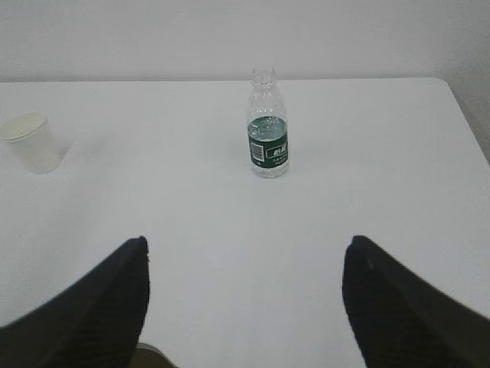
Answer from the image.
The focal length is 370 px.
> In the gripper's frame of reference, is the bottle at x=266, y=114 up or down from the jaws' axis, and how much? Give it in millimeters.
72 millimeters down
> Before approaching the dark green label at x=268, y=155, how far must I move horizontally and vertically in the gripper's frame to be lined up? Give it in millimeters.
45 millimeters to the right, 137 millimeters down
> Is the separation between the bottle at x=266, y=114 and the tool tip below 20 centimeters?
nope
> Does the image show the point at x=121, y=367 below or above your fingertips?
below
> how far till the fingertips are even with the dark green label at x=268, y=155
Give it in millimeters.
415 millimeters
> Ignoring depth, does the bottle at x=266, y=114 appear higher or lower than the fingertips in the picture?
higher
